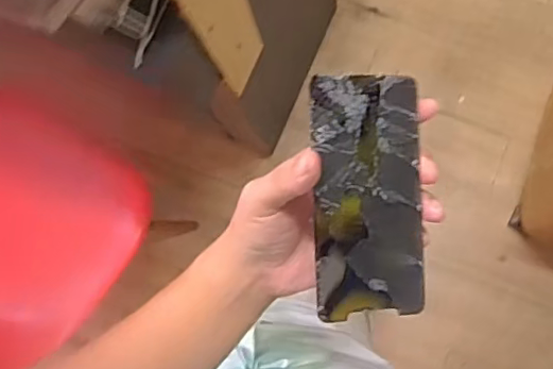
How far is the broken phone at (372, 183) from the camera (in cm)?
37.7
